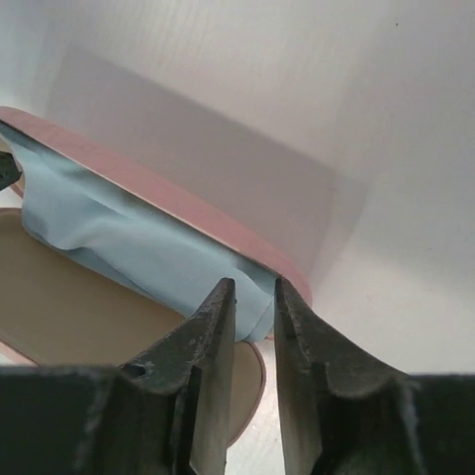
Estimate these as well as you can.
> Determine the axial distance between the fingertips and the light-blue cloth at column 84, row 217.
0.039 m
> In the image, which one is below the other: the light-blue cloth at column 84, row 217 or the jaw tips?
The jaw tips
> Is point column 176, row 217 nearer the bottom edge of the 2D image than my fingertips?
No
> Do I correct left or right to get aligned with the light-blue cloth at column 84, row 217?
Left
